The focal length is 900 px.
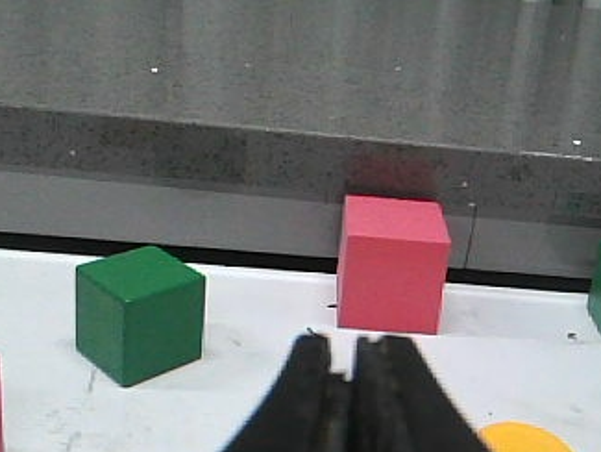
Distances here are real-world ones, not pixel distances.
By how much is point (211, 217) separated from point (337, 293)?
0.324 ft

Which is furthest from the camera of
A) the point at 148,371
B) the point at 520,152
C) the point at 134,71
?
the point at 134,71

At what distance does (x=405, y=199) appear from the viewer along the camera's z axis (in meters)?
0.573

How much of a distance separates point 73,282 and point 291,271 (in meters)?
0.138

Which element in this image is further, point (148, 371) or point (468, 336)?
point (468, 336)

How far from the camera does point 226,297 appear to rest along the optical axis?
0.555 metres

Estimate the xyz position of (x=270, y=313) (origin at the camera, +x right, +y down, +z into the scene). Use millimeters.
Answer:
(-17, 52, 540)

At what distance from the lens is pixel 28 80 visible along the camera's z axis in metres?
0.604

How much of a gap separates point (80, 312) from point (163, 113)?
14.9 cm

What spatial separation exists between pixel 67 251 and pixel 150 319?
0.168 metres

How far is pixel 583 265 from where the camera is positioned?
0.593m

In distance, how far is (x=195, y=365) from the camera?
0.485m

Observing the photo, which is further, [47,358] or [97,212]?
[97,212]

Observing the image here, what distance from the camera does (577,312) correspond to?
571 millimetres

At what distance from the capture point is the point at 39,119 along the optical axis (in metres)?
0.560

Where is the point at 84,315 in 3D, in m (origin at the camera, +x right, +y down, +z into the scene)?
(-0.109, 0.045, 0.473)

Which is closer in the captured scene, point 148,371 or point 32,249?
point 148,371

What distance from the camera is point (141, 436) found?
1.407 ft

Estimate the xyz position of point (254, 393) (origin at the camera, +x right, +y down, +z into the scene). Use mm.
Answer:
(-23, 85, 466)

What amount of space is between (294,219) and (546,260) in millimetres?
169

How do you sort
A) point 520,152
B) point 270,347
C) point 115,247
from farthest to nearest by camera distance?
point 115,247 > point 520,152 > point 270,347

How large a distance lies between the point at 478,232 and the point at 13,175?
295mm

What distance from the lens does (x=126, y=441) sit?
0.424 metres
